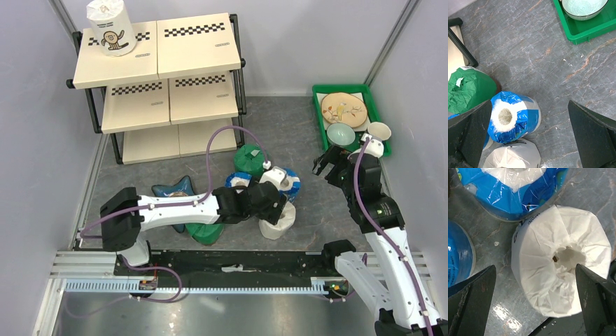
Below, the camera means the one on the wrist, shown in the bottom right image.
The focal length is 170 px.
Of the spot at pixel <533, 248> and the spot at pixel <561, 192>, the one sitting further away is the spot at pixel <561, 192>.
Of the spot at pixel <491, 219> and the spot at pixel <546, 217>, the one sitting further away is the spot at pixel <491, 219>.
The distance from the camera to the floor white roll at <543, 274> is 16 centimetres.
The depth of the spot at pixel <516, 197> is 15 centimetres.
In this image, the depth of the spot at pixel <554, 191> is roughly 16 centimetres.
